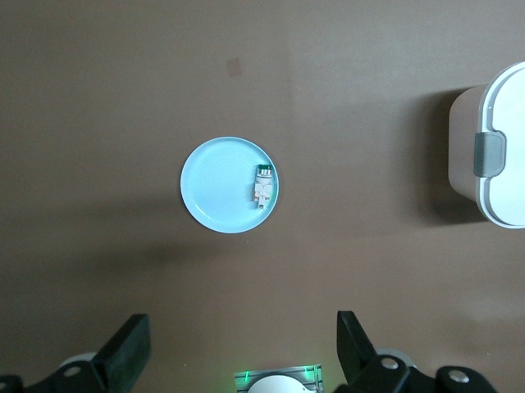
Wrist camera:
width (the plate @ (219, 171))	185mm.
